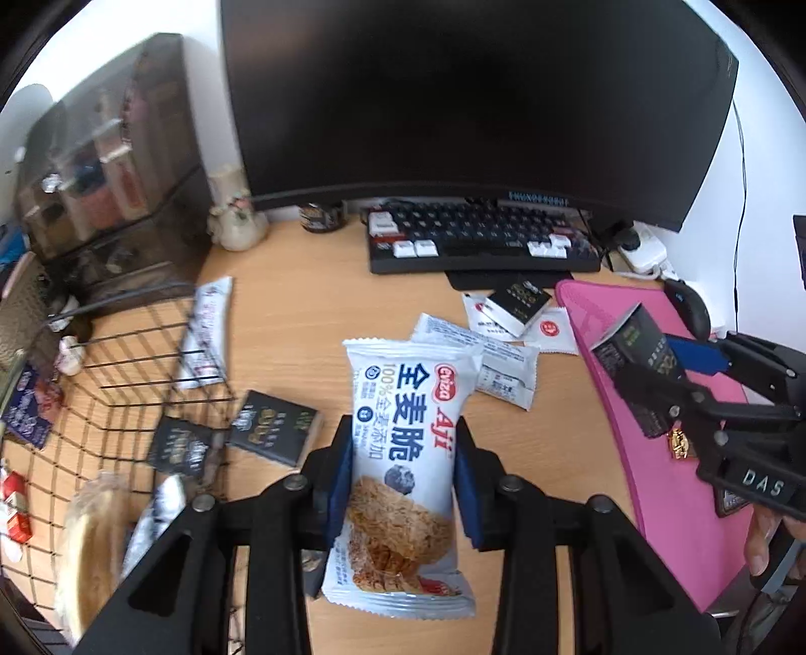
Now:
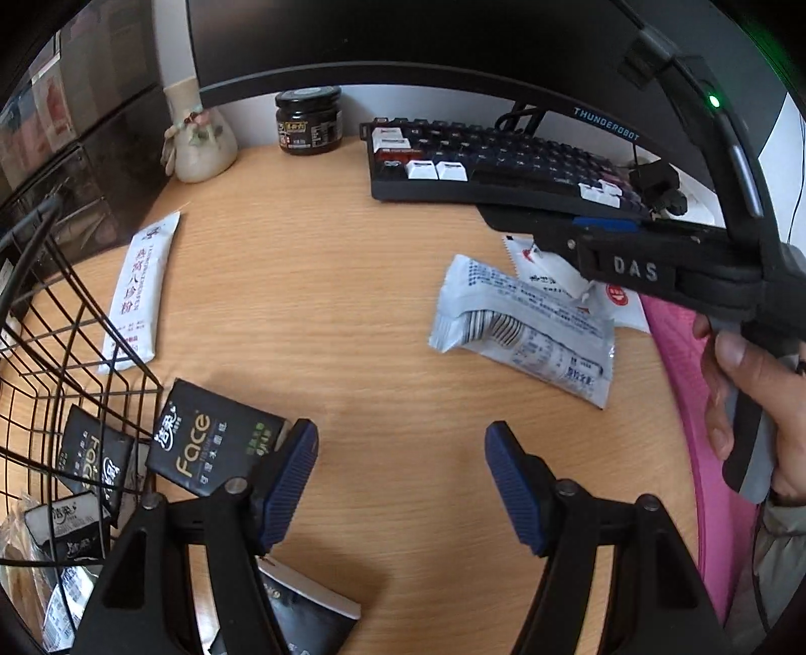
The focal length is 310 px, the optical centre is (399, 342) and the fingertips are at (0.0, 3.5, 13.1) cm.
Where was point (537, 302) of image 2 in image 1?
[471, 340]
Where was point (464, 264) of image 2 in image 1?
[425, 319]
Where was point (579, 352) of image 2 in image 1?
[502, 371]
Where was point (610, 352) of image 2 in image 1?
[533, 370]
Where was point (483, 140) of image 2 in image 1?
[453, 216]
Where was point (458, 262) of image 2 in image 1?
[422, 318]
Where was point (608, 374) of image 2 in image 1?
[530, 385]
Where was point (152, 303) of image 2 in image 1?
[221, 343]
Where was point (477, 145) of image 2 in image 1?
[447, 222]
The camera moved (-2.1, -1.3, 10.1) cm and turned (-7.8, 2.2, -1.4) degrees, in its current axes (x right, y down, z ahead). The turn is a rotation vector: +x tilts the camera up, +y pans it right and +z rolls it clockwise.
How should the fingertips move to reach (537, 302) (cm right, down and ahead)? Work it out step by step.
Same point in image 1: (471, 340)
Lens distortion: too large to triangulate
Estimated depth ≈ 14.6 cm
Right of the camera ≈ 7.0 cm
Down from the camera ≈ -2.0 cm
From the fingertips = (right, down, depth) − fingertips = (7.0, -2.0, 14.6) − (0.0, 3.5, 13.1) = (7.0, -5.5, 1.5) cm
Between the fingers? no
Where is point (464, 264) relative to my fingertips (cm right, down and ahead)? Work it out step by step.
Same point in image 1: (425, 319)
Lens distortion: small
Corrected for the turn = (425, 319) rotated by (7.8, -2.2, 1.4) degrees = (415, 276)
Shift in x = 415 − 464 = -49 px
Pixels from centre = 415 − 399 = 16 px
Depth = (focal length × move right − pixels from centre × move ahead) ÷ shift = (310 × (-2.1) − 16 × 10.1) ÷ (-49) = (-651 − 161.6) ÷ (-49) = -812.6 ÷ (-49) = 16.6 cm
Right of the camera ≈ 3.6 cm
Down from the camera ≈ -4.3 cm
From the fingertips = (right, down, depth) − fingertips = (3.6, -4.3, 16.6) − (0.0, 3.5, 13.1) = (3.6, -7.8, 3.5) cm
Between the fingers? no
